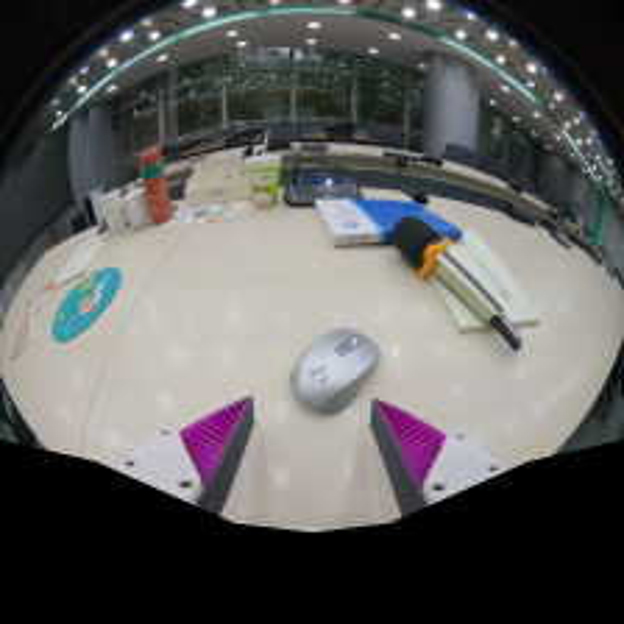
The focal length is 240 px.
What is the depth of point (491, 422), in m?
0.186
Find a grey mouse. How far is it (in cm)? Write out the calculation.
Position in the image: (330, 374)
Endpoints: (308, 351), (359, 385)
Span in pixels = sqrt((359 - 308)**2 + (385 - 351)**2) = 61 px
True span ~ 5.5 cm
Distance from the camera = focal length * true span / span in pixels = 240 * 5.5 / 61 = 21.6 cm
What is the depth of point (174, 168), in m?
1.444
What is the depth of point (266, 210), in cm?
56.0
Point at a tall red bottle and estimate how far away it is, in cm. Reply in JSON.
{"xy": [151, 165], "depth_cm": 43.6}
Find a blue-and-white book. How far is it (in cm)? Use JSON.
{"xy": [349, 221], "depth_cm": 44.8}
